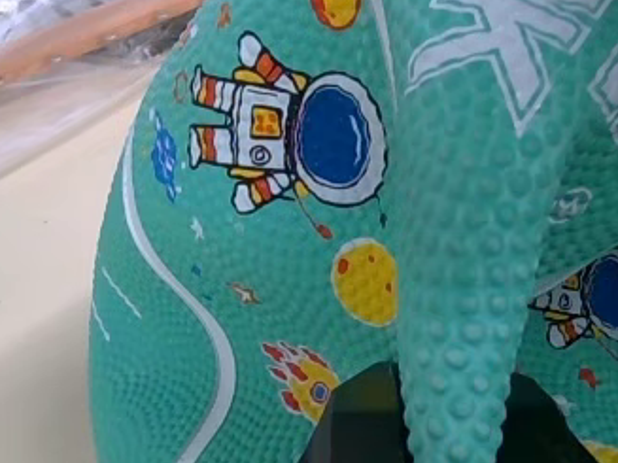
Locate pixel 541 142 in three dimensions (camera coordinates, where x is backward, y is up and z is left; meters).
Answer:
(-0.067, 0.008, -0.021)

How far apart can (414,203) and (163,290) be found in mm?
68

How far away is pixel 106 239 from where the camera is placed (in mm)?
140

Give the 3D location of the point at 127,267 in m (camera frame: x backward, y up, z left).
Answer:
(-0.133, -0.006, 0.032)

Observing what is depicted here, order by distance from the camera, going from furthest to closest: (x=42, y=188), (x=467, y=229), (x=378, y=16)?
1. (x=42, y=188)
2. (x=378, y=16)
3. (x=467, y=229)

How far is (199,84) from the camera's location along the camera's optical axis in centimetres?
11.4

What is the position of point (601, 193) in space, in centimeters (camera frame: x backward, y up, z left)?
(-8.6, 0.4, -3.4)

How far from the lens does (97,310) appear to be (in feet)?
0.48

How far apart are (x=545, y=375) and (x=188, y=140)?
66 mm

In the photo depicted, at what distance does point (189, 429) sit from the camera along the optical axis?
0.13 meters

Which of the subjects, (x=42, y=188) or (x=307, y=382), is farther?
(x=42, y=188)

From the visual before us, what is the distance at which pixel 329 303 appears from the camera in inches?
4.36

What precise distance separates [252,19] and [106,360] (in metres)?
0.07

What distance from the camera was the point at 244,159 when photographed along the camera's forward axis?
112 mm

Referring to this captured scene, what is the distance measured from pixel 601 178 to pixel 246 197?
0.05 m

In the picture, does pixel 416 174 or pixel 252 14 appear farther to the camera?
pixel 252 14

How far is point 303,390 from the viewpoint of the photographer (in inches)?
4.62

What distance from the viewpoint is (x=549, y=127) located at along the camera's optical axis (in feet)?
0.22

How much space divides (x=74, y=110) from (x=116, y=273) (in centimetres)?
28.0

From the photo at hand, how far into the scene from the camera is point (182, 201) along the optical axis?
12.0 cm

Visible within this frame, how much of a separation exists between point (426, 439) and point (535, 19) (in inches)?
1.68

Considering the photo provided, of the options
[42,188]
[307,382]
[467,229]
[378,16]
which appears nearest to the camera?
[467,229]
